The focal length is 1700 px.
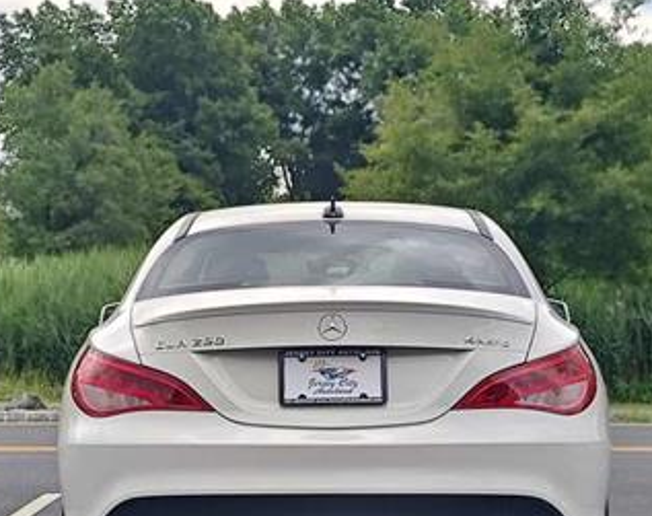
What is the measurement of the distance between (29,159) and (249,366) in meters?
56.5

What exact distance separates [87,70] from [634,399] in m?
59.4

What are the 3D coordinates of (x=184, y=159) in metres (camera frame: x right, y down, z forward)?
(-6.39, -4.44, 77.19)

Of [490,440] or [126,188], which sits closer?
[490,440]

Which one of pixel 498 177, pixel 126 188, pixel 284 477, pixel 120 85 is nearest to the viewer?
pixel 284 477

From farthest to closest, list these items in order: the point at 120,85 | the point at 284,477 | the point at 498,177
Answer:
the point at 120,85 → the point at 498,177 → the point at 284,477

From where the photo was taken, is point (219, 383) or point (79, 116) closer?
point (219, 383)

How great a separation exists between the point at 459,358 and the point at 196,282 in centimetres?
118

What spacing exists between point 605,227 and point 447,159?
8.20 ft

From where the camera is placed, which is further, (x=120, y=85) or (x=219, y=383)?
(x=120, y=85)

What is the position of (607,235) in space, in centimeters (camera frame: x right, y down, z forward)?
(409, -33, 2476)

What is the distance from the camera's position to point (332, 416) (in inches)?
226

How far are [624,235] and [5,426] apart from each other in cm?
1092

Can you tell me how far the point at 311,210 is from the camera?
7.24 m

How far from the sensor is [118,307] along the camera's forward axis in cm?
660

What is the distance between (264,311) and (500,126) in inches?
810

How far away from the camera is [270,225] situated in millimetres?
6944

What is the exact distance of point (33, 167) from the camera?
197 ft

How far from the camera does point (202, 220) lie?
722cm

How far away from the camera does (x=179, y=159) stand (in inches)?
3034

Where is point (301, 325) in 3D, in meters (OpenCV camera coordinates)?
(-0.08, 0.23, 5.78)

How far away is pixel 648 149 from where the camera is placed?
82.5 feet

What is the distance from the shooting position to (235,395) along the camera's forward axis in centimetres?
578
